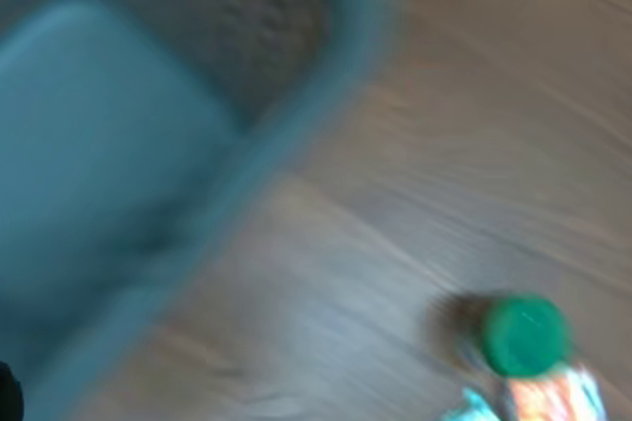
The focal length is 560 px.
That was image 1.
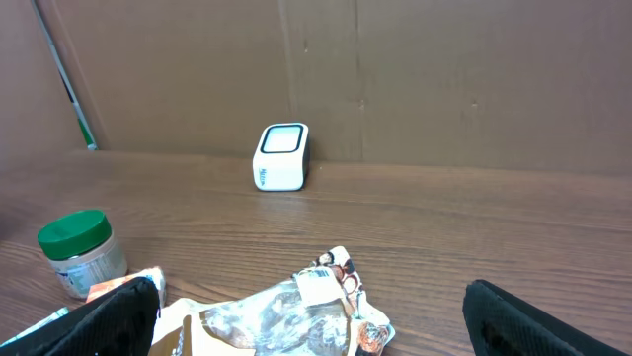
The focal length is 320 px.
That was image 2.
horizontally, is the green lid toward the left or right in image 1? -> right
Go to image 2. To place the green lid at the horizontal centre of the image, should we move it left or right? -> right
